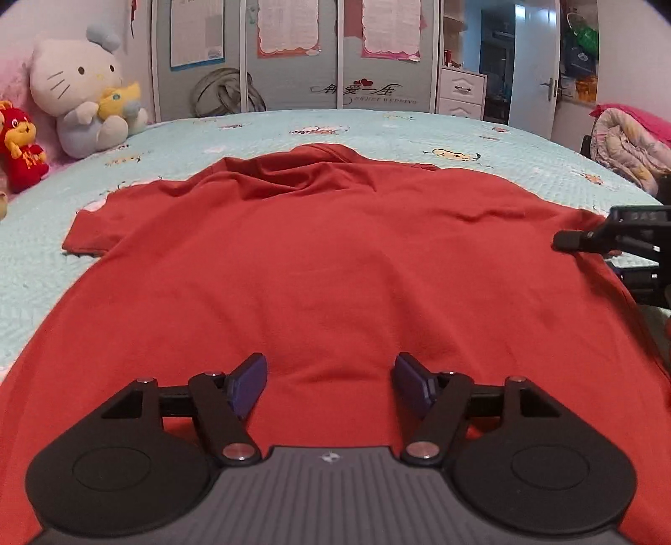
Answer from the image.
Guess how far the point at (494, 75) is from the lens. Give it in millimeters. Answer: 2767 mm
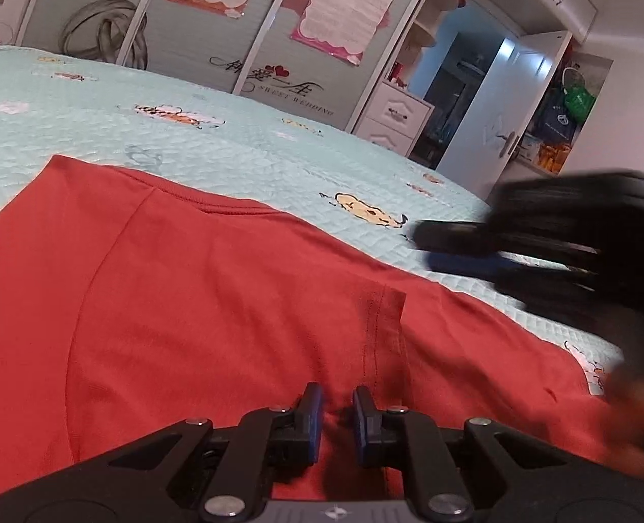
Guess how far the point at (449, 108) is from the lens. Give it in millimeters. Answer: 4322 mm
